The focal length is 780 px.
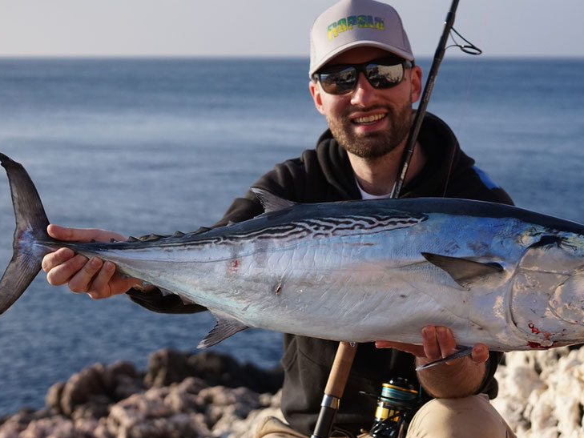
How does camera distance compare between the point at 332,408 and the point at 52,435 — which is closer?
the point at 332,408

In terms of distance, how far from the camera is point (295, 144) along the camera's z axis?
3524 cm

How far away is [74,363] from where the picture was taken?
38.8 ft

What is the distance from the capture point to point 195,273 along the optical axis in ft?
10.3

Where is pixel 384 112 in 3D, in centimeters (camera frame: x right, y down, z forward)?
(49, -56, 408)

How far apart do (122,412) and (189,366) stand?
191cm

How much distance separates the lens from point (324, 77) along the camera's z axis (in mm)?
4100

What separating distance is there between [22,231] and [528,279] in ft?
6.81

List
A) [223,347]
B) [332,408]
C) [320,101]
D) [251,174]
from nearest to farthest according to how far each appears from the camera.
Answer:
[332,408] < [320,101] < [223,347] < [251,174]

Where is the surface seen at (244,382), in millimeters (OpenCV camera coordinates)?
(-562, 1951, 9347)

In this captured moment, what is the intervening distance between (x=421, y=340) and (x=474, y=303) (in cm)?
27

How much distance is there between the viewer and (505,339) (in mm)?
2693

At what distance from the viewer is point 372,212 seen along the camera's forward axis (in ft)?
9.49

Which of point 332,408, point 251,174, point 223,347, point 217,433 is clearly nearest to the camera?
point 332,408

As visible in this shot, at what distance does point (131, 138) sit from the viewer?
132ft

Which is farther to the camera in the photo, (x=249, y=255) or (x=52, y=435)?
(x=52, y=435)

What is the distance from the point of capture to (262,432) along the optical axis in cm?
441

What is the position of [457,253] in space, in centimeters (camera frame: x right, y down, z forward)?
(58, 12, 271)

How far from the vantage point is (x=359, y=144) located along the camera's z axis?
4125 millimetres

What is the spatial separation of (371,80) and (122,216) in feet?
54.0

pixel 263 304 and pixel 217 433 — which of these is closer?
pixel 263 304

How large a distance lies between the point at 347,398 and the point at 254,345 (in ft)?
26.8

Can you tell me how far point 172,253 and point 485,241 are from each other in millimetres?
1259
